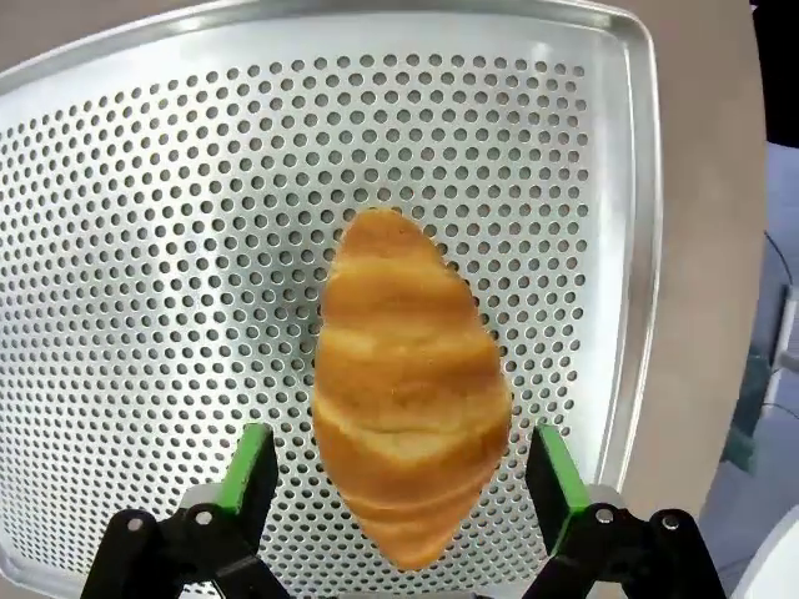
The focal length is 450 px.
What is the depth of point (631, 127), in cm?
15.5
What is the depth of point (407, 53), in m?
0.144
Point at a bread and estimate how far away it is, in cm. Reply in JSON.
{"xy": [412, 396], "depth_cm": 12.8}
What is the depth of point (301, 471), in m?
0.186
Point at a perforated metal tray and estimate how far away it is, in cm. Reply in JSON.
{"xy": [192, 155], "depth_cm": 14.9}
